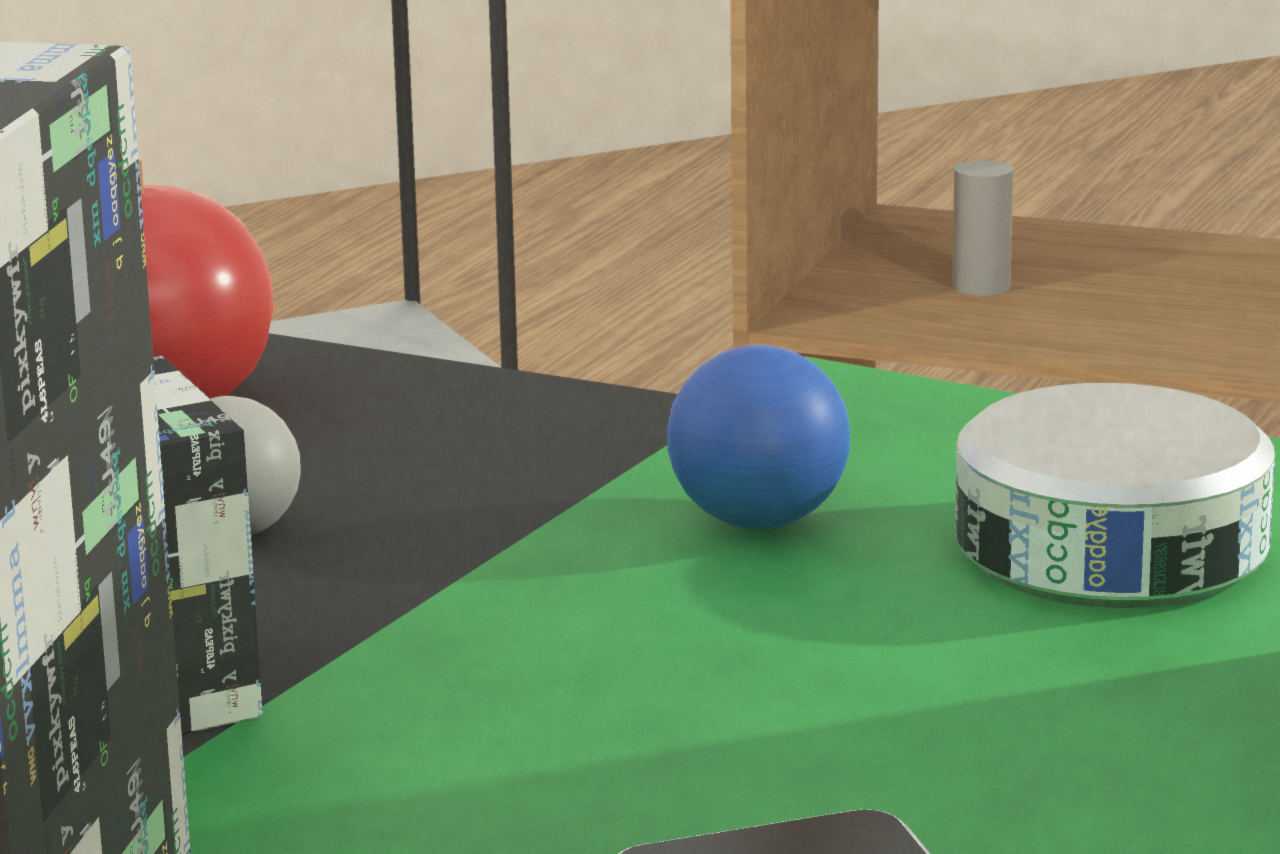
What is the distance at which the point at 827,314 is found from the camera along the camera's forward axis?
200.1 centimetres

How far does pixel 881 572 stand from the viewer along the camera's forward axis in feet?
2.847

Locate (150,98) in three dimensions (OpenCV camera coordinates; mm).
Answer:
(-498, -334, 3265)

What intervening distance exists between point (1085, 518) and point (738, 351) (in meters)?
0.113

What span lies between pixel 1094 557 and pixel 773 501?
0.303ft

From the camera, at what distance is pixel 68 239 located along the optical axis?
481 mm

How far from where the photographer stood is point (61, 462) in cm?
48.3

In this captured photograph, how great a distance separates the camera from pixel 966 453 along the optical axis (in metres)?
0.861

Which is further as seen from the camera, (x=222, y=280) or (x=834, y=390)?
(x=222, y=280)

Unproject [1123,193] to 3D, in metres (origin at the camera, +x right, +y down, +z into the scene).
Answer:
(0.501, -0.242, 3.326)

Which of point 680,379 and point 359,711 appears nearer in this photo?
point 359,711

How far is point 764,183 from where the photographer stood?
197.1 cm

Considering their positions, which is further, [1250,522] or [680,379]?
[680,379]

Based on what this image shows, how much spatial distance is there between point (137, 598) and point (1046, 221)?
1.704 metres

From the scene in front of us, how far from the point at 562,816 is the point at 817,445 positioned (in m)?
0.172

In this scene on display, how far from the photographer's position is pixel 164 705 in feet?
1.752

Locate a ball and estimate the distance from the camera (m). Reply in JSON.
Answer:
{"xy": [758, 436], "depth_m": 0.868}

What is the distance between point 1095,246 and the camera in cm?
212.2
